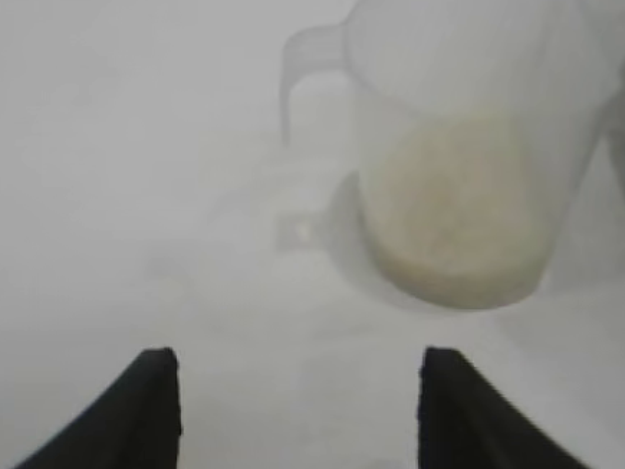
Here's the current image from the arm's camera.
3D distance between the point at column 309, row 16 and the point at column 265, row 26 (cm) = 2.1
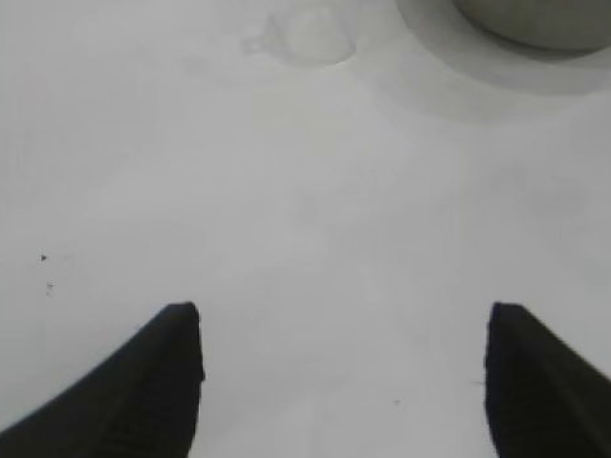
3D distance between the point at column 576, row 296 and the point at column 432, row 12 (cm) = 23.7
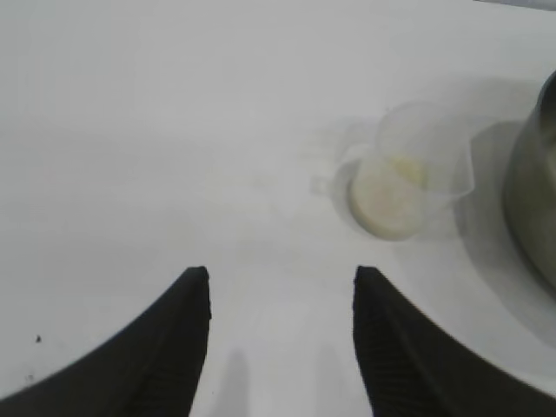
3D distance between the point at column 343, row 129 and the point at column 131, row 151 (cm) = 16.9
